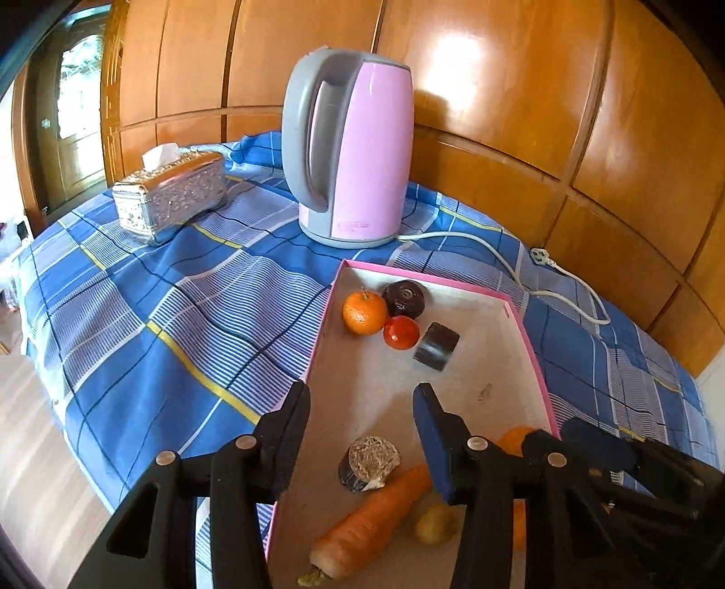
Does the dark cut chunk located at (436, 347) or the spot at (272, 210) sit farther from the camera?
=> Given the dark cut chunk located at (436, 347) and the spot at (272, 210), the farther one from the lens is the spot at (272, 210).
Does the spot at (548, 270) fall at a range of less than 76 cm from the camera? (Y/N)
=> Y
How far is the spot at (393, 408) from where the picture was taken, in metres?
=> The spot at (393, 408) has a depth from the camera of 0.191 m.
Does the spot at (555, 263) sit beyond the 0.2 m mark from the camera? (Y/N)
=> Y
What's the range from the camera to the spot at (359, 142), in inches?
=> The spot at (359, 142) is at a depth of 9.8 in.
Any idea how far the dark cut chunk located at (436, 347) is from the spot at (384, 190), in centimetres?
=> Between the dark cut chunk located at (436, 347) and the spot at (384, 190), the distance is 19.7 cm.
